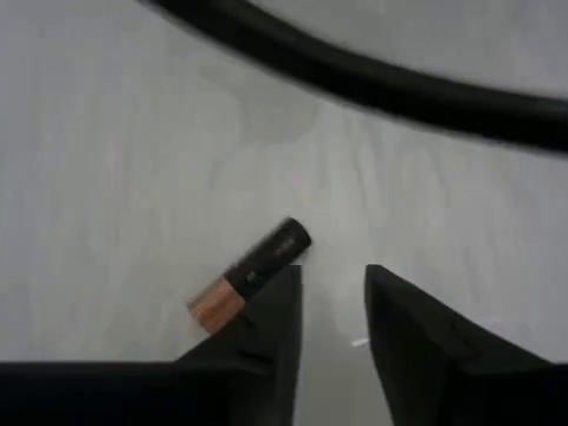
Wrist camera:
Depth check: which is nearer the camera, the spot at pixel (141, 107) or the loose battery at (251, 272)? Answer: The loose battery at (251, 272) is closer to the camera.
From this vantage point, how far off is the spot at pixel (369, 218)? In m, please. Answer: The depth is 0.155 metres.
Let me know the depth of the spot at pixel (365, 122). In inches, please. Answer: 6.6 inches from the camera.
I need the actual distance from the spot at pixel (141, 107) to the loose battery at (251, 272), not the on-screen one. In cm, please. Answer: Roughly 8.7 centimetres.
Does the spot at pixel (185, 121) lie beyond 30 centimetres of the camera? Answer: no
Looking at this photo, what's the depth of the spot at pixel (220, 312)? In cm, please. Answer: The camera is 13.8 centimetres from the spot at pixel (220, 312).
